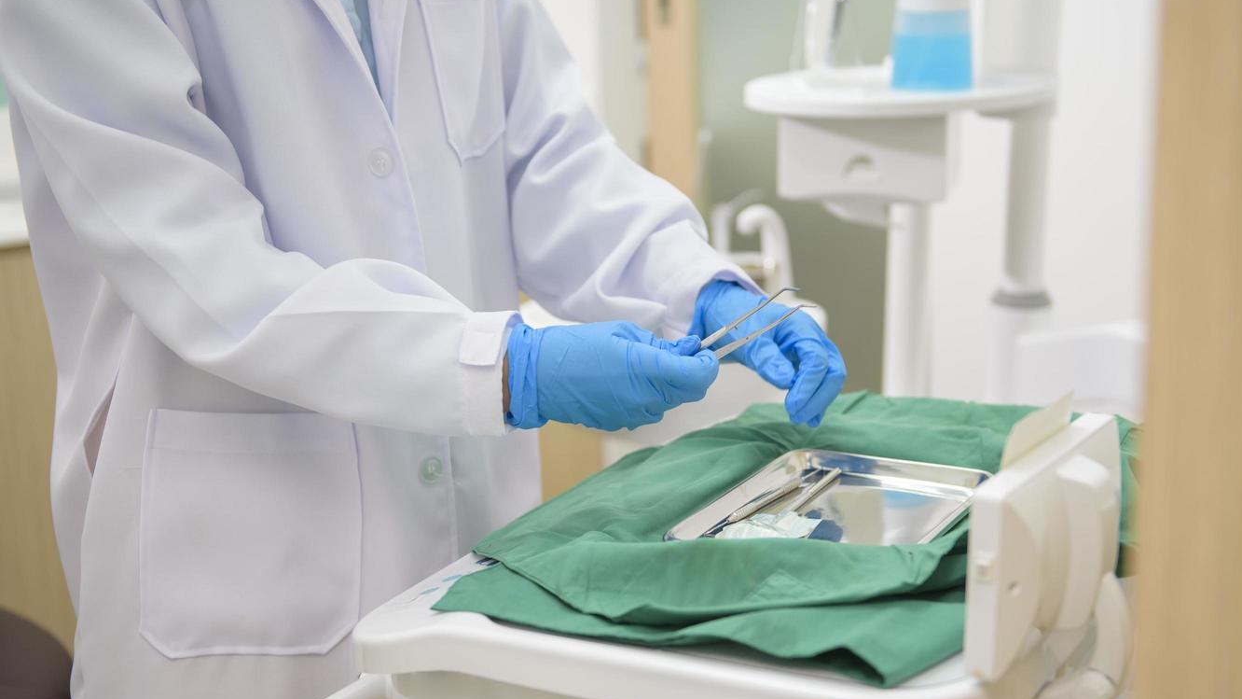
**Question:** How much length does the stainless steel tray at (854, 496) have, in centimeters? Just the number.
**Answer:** 21.8

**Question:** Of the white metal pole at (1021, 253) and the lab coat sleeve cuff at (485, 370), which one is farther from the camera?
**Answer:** white metal pole

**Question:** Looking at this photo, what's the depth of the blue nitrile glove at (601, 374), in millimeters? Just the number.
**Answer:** 1274

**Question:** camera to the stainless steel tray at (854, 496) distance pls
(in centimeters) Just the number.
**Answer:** 127.2

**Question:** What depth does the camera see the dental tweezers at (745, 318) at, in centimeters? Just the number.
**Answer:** 137.0

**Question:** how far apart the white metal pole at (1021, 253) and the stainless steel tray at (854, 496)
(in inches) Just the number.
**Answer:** 41.9

